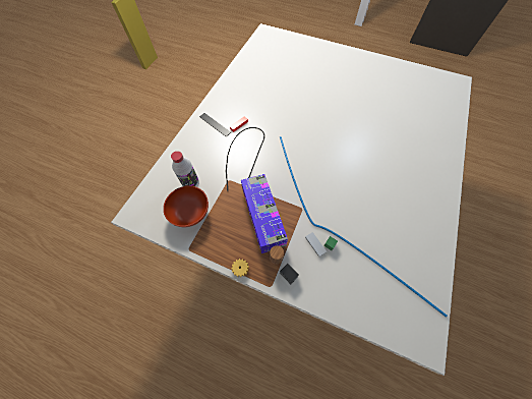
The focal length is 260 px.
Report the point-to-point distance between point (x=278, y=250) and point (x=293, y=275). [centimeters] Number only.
7
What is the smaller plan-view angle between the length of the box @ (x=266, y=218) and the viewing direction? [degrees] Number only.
16
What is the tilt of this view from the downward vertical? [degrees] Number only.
26
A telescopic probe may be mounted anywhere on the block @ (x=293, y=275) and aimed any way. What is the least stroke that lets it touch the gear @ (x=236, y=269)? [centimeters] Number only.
8
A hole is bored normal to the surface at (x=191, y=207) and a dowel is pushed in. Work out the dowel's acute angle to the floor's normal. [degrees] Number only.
2
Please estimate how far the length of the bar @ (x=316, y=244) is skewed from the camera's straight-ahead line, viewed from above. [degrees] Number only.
31
